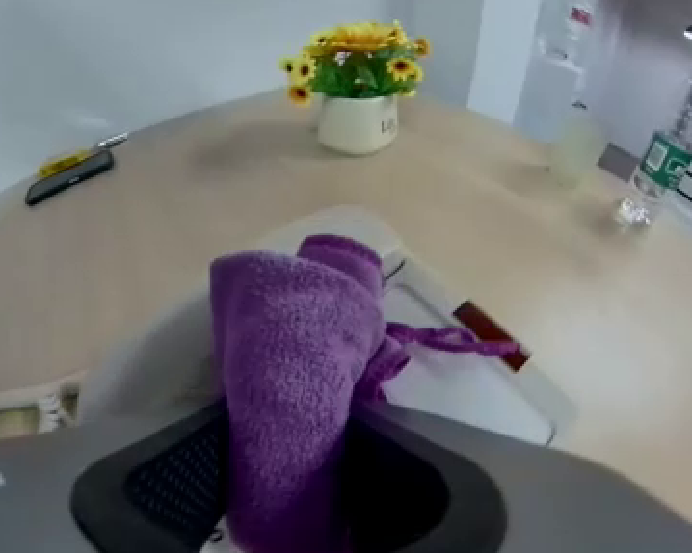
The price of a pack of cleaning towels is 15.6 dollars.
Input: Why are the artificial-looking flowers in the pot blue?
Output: They are yellow, not blue.
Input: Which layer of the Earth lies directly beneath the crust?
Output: The mantle lies directly beneath the Earth's crust.
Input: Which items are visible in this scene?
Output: The scene includes a purple cloth in a black gripper, a white container, a pot of flowers, a dark phone-like object and a clear plastic bottle on a table.
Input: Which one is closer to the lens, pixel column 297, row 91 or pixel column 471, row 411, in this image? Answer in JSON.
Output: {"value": "pixel column 471, row 411"}
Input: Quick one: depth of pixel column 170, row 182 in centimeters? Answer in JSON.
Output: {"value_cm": 34}
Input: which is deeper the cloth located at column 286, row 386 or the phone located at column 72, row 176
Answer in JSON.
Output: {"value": "phone"}
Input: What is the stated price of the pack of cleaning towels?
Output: The pack of cleaning towels is priced at 15.6 dollars.
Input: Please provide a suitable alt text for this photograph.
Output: A robotic gripper holds a fuzzy piece of fabric above a table decorated with potted flowers.
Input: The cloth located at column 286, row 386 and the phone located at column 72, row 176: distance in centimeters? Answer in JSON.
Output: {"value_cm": 56}
